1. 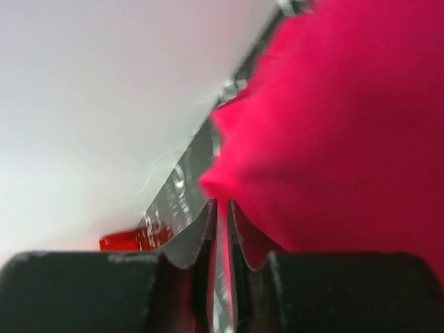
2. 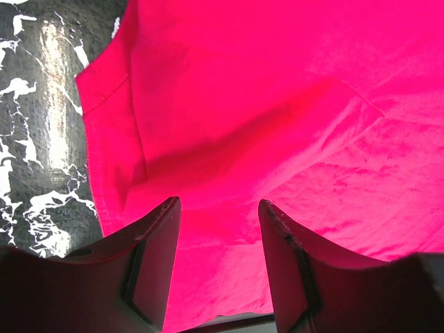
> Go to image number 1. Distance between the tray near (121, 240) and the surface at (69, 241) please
approx. 10.4 centimeters
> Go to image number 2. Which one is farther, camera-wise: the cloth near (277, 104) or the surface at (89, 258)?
the cloth near (277, 104)
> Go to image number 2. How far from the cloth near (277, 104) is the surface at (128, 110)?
approx. 10.4 centimeters
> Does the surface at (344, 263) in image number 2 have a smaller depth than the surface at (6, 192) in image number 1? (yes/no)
yes
